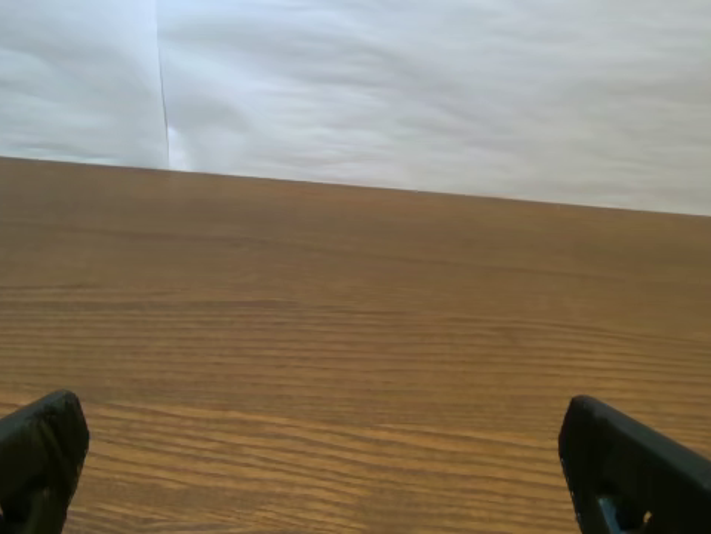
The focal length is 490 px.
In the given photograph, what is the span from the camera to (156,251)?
0.460m

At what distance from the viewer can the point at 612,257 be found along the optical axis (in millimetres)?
543

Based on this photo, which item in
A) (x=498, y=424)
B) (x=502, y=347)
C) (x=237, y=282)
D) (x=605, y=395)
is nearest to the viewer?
(x=498, y=424)

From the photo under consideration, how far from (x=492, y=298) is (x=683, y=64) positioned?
368 millimetres

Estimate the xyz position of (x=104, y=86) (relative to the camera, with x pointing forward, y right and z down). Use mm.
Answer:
(568, -305, -219)

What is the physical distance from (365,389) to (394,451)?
0.053 metres

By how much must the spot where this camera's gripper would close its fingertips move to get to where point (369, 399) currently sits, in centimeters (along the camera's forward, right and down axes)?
(23.2, 1.6, 5.9)

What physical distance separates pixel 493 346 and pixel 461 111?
318 millimetres

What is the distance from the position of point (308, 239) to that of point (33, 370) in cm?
27.8

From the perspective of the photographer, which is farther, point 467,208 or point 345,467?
point 467,208

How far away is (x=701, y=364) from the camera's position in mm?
403

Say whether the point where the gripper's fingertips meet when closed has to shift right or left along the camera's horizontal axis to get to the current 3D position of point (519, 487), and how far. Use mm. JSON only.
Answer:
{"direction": "right", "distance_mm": 101}

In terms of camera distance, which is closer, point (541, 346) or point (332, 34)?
point (541, 346)

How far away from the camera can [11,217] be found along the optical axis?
1.589ft

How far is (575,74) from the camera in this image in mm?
570

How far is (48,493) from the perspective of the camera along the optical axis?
8.4 centimetres

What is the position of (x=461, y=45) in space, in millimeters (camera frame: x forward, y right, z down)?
(550, 117, -246)

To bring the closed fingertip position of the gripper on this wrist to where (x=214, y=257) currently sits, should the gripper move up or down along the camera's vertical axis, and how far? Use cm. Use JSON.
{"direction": "up", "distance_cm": 4.1}

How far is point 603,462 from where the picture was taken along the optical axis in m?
0.087

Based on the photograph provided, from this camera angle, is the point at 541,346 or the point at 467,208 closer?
the point at 541,346

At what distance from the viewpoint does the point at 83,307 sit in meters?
0.378

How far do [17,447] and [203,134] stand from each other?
580mm

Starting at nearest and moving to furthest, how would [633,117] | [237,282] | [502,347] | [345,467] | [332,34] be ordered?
[345,467] → [502,347] → [237,282] → [332,34] → [633,117]

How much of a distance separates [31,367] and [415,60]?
48.4 centimetres

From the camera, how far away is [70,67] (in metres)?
0.556

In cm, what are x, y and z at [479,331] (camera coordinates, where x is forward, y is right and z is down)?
(40.9, 10.2, 5.4)

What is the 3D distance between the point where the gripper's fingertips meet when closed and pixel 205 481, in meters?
0.202
